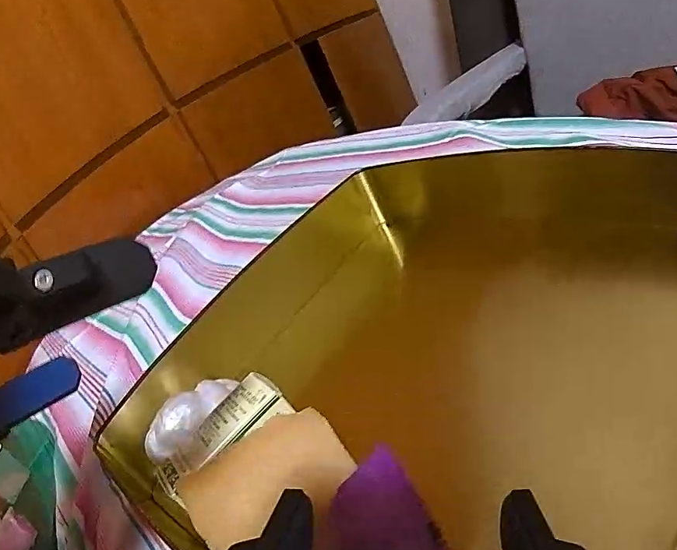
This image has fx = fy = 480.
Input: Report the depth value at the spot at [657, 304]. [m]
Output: 0.196 m or so.
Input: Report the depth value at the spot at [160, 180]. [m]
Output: 0.885 m or so.
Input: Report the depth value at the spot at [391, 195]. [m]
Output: 0.368 m or so.
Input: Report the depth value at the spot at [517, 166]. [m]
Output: 0.286 m or so.
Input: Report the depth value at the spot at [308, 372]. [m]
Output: 0.273 m or so.
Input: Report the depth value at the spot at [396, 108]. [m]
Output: 1.382 m or so.
